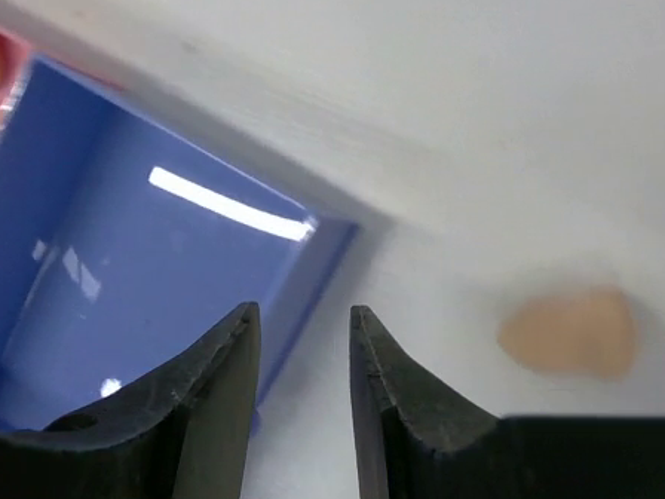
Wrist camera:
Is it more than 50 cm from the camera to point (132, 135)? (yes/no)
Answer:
No
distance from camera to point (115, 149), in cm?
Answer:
Somewhere near 34.0 cm.
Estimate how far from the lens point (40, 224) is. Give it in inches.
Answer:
Approximately 13.2 in.
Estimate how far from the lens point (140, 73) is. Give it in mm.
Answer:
340 mm from the camera.
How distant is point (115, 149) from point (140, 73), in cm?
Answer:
My estimate is 4.7 cm.
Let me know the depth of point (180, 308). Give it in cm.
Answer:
It's 32.9 cm away.
